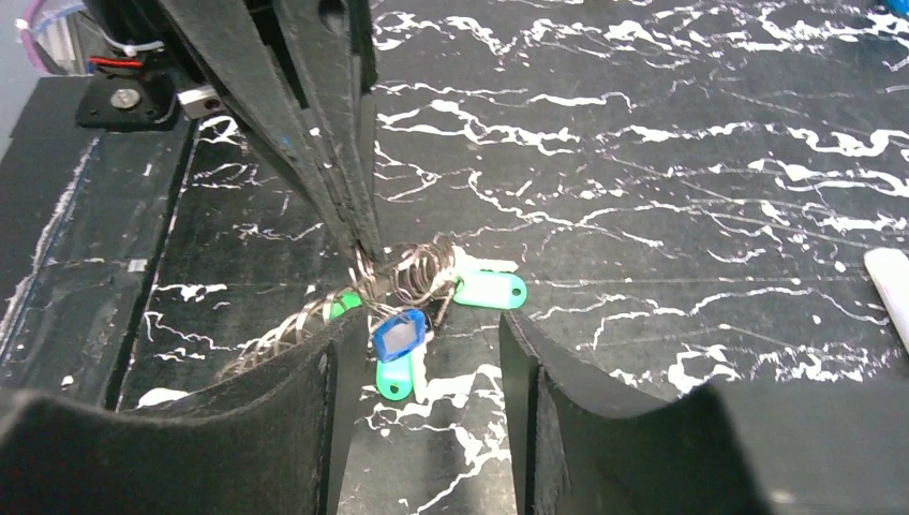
The distance separating the green tag @ 490,289 from the fingertips is fourteen centimetres.
